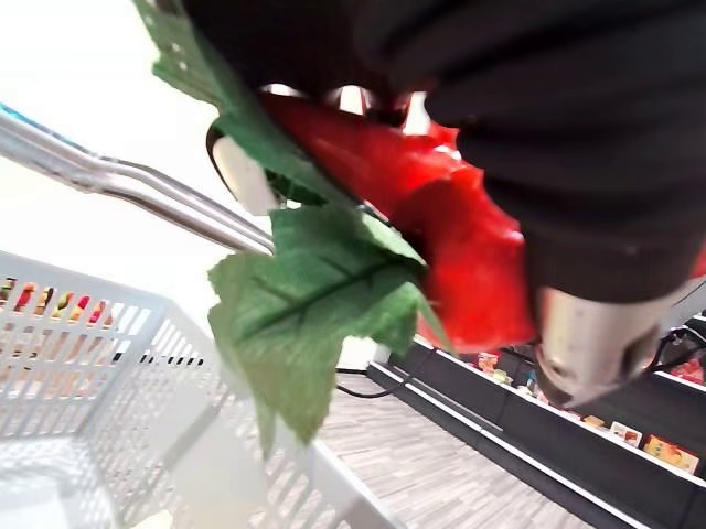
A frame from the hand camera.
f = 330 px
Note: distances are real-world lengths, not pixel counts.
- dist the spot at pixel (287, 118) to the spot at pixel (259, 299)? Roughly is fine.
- 43 mm.
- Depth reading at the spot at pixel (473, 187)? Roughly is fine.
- 73 mm.
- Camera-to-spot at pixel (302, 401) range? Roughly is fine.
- 79 mm.
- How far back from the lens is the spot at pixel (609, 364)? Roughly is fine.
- 80 mm.
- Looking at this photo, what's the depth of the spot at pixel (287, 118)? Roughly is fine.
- 78 mm.
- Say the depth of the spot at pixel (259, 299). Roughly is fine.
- 81 mm.
